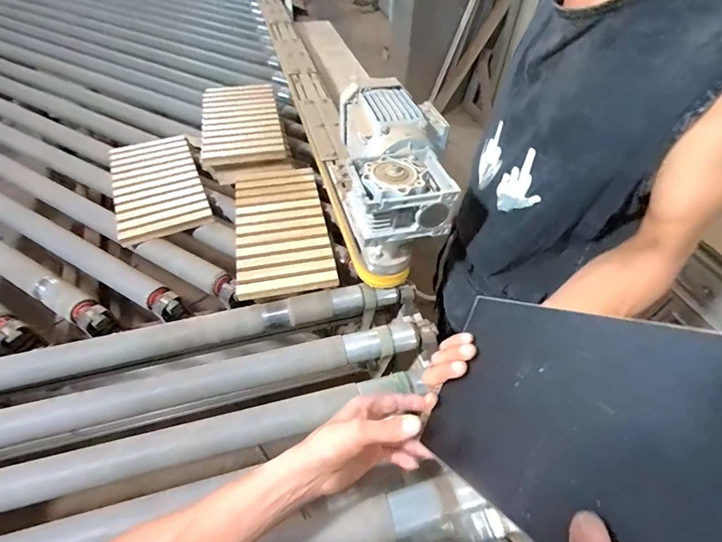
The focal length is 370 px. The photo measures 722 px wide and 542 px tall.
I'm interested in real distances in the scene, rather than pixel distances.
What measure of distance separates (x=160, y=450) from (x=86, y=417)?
0.446ft

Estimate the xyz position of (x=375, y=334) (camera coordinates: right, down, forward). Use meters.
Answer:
(0.024, 0.108, 0.624)

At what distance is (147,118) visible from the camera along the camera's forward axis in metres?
1.216

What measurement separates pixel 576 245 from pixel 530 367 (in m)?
0.327

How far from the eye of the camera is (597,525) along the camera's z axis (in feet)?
0.776

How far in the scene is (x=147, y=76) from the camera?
5.005 ft

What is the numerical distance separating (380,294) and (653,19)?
0.508 metres

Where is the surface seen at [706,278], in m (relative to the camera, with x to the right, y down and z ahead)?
(1.084, 0.023, 1.146)

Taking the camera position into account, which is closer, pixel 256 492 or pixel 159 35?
pixel 256 492

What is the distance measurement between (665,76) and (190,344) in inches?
29.09

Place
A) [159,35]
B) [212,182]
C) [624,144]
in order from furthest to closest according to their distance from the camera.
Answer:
[159,35]
[212,182]
[624,144]

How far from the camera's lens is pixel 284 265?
69.3cm

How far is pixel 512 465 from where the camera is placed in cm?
31.1

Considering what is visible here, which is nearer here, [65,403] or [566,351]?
[566,351]

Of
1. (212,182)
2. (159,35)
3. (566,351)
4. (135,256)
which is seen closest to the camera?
(566,351)

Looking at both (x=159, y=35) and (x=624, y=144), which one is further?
(x=159, y=35)

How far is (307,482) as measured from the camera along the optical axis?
0.358 metres

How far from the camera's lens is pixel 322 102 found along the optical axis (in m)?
1.079

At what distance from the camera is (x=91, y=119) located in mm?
1203

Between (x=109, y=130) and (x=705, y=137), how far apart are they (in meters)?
1.548

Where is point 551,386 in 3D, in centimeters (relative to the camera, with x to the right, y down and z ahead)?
(16.3, 9.9, 31.3)

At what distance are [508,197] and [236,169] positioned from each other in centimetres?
60.3

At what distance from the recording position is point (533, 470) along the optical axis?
0.295 metres
